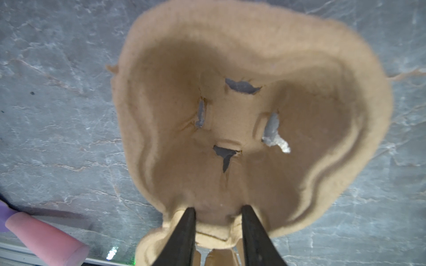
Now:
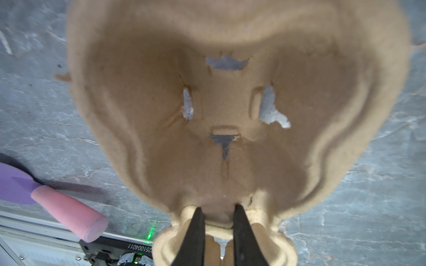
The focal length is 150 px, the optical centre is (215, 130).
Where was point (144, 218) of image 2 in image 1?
[129, 244]
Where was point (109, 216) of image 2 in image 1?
[92, 242]
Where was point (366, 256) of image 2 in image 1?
out of view
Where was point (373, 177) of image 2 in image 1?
[357, 200]
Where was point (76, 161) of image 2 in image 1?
[54, 188]
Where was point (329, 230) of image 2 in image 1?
[318, 252]
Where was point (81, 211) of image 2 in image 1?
[59, 241]
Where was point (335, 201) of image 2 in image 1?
[322, 224]
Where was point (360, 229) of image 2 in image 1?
[349, 251]
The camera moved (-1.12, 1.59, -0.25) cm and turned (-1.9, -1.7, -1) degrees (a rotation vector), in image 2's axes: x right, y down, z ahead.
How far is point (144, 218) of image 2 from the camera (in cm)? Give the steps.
Match in image 1: (129, 244)
Lens distortion: small, but non-square pixels can throw off triangulation
Estimated depth ≈ 19.7 cm
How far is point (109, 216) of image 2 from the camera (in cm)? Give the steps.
Match in image 1: (92, 242)
Lens distortion: small, but non-square pixels can throw off triangulation
Estimated depth ≈ 20.7 cm
